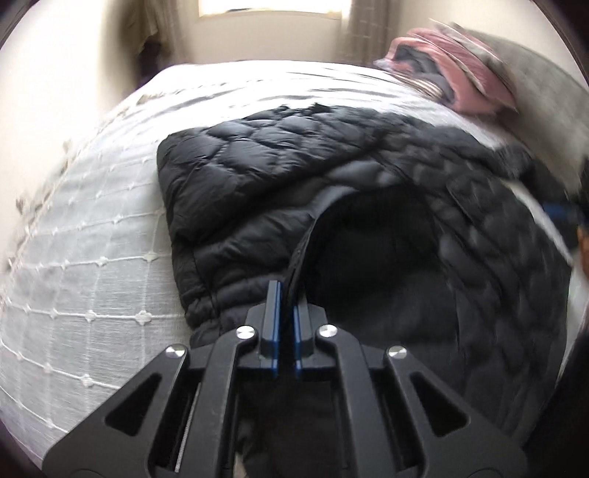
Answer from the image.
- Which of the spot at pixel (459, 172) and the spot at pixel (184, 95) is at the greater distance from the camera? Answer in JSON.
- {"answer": "spot at pixel (184, 95)"}
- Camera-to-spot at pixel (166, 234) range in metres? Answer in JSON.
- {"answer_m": 0.237}
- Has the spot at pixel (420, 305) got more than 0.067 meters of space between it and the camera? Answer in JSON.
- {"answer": true}
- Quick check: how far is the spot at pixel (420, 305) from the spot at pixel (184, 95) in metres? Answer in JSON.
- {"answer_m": 0.817}
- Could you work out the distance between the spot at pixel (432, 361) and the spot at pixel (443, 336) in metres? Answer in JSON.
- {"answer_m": 0.026}
